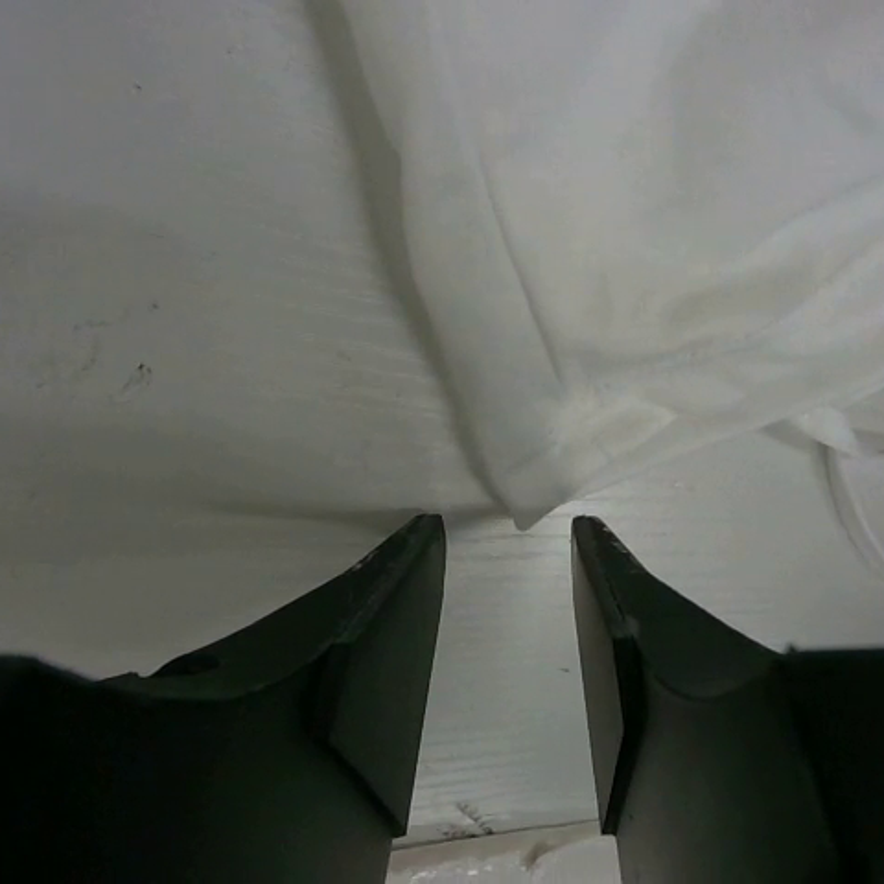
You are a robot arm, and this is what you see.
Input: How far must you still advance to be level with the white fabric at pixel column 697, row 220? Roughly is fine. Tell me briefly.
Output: Approx. 5 centimeters.
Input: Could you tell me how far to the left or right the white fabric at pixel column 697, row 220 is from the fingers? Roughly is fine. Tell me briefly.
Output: It comes to 4 centimeters to the right.
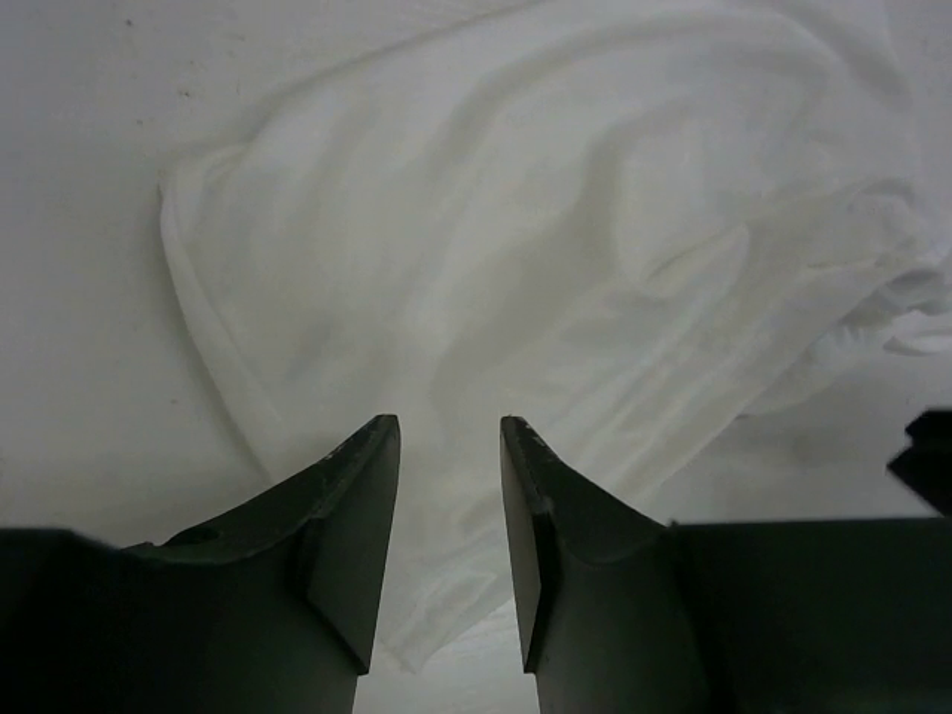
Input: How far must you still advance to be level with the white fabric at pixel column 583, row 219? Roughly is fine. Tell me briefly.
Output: Approx. 10 centimeters.
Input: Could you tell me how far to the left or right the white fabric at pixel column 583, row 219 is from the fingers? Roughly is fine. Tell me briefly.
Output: It comes to 5 centimeters to the right.
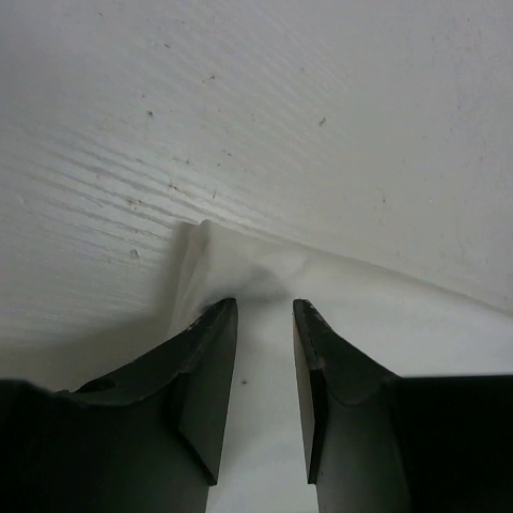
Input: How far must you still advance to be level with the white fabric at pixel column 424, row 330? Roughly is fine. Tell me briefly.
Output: Approx. 4 centimeters.
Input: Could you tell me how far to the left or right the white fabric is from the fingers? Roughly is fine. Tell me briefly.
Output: It comes to 9 centimeters to the right.
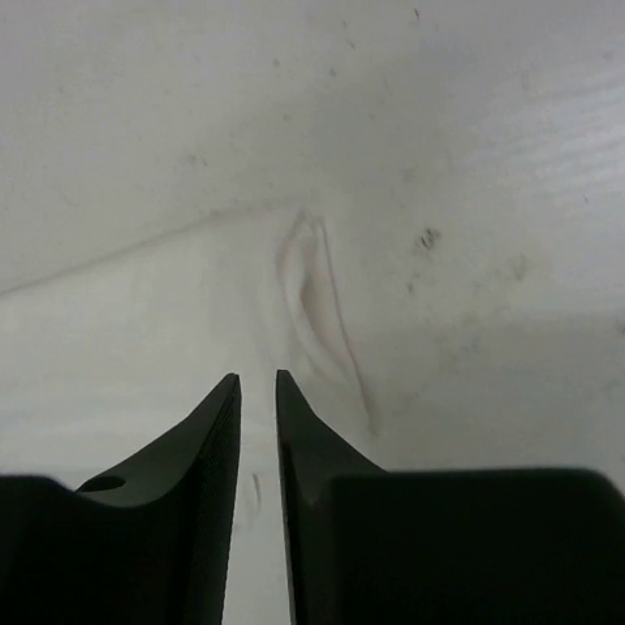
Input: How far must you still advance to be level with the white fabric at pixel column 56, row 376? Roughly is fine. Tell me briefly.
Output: Approx. 9 centimeters.
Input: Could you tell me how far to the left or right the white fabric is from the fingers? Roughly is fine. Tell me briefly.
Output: It comes to 12 centimeters to the left.
